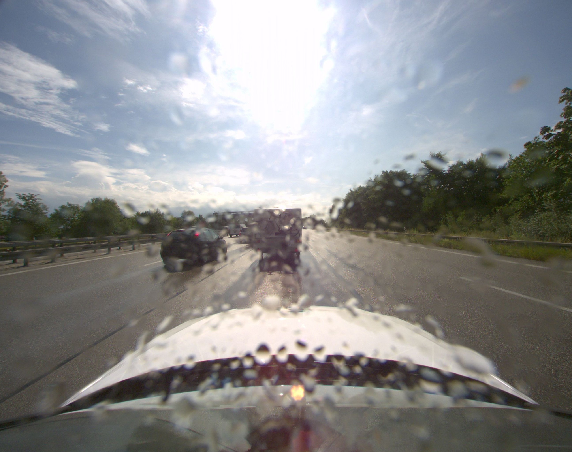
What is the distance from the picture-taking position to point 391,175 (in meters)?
27.8

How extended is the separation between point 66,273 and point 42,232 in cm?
5026

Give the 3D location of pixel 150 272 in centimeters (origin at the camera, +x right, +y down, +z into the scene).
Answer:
(-475, 160, 729)

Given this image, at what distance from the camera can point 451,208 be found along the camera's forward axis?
2147 cm

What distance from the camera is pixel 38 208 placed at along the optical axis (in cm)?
3833

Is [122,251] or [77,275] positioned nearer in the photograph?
[77,275]

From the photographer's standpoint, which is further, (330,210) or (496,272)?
(330,210)

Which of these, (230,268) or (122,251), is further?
(122,251)

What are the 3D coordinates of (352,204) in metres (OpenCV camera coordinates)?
(13.45, -4.21, 45.98)

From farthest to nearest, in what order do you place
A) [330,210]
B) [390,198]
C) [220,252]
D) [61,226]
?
[330,210], [61,226], [390,198], [220,252]

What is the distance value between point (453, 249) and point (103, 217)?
176 ft

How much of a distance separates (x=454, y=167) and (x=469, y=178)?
3036 millimetres

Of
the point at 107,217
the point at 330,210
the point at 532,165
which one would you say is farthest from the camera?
the point at 330,210

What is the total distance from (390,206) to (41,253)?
3204cm

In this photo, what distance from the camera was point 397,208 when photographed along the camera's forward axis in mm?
28778

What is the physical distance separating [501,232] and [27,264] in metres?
26.1

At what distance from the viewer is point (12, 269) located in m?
8.37

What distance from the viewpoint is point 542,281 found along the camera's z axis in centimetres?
554

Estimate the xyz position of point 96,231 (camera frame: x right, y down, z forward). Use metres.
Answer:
(-36.31, 1.21, 40.08)

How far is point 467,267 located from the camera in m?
7.40

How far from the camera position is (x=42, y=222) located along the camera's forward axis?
3783 cm

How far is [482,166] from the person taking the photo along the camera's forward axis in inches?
928

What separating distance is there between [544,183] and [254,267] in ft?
52.1
